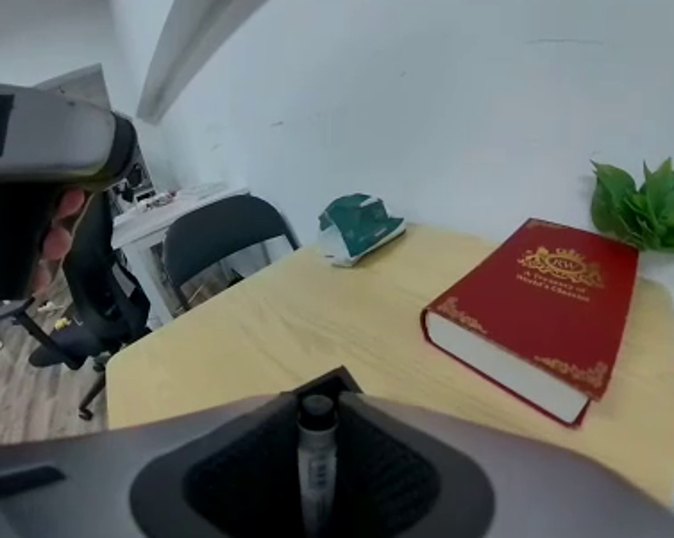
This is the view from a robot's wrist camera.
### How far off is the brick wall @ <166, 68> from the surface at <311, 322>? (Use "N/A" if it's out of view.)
N/A

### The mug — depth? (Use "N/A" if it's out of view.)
N/A

